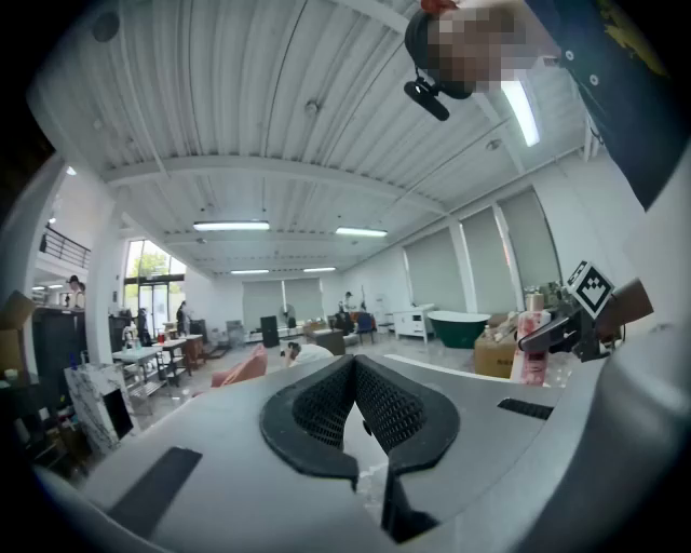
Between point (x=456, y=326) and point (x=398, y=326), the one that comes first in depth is point (x=456, y=326).
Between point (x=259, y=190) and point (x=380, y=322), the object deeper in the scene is point (x=380, y=322).
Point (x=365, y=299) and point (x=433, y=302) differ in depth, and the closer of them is point (x=433, y=302).
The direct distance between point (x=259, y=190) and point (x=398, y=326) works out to 4.31 meters.
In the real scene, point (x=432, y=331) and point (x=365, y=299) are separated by 2.87 meters, point to point.
